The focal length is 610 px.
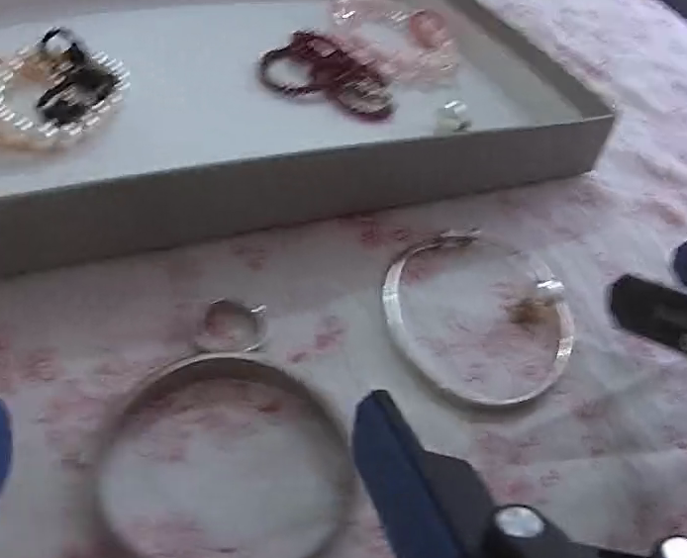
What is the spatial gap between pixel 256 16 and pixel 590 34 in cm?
28.6

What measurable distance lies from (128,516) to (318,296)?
0.091 meters

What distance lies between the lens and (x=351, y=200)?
214mm

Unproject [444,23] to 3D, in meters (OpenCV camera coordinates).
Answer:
(0.068, -0.152, 0.346)

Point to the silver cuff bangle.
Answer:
(223,469)

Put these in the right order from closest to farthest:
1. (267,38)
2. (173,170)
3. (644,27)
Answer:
(173,170) → (267,38) → (644,27)

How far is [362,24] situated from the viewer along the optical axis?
330 millimetres

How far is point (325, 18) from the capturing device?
331 mm

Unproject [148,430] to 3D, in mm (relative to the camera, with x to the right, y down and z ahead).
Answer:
(-49, 40, 150)

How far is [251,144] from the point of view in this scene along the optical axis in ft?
0.779

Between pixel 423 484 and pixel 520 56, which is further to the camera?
pixel 520 56

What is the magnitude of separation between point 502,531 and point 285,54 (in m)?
0.258

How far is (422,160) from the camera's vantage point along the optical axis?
0.214 metres

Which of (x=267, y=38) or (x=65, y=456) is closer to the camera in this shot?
(x=65, y=456)

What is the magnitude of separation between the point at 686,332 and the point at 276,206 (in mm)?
138

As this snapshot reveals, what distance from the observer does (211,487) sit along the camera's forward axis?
0.474ft

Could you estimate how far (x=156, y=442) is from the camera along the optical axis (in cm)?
14.8

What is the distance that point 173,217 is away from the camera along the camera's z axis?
0.179m
